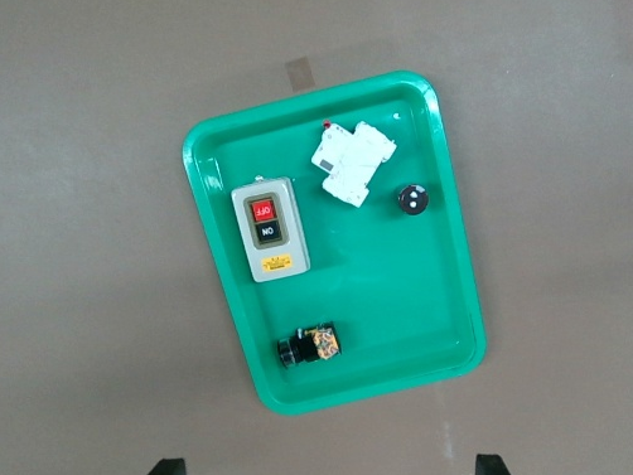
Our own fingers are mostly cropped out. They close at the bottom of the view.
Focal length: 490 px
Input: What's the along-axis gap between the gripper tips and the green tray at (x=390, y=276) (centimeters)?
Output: 39.3cm.
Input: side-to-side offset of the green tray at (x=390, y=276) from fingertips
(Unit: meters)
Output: I'd say 0.038m right.
